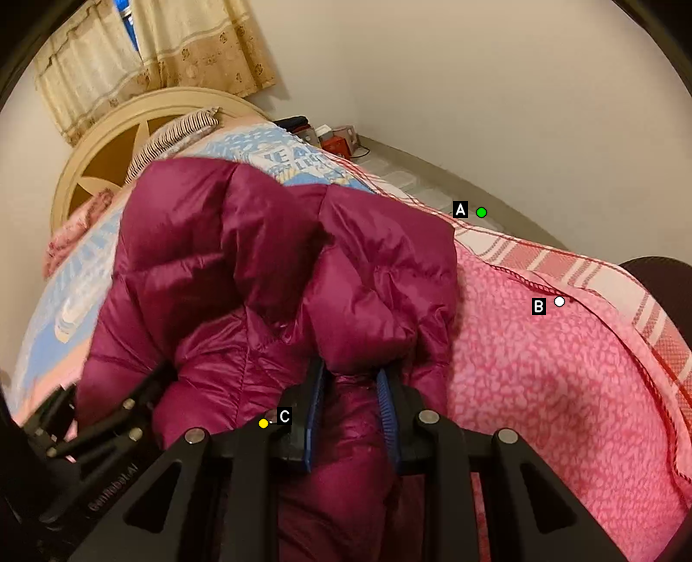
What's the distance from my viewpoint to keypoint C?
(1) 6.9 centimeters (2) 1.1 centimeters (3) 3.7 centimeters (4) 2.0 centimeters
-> 1
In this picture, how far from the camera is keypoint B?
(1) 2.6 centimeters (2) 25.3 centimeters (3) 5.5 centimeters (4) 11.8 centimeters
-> 4
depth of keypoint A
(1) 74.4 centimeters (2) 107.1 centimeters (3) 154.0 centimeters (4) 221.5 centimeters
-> 2
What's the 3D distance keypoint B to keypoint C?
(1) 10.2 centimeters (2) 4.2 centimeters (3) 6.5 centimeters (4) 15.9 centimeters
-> 4
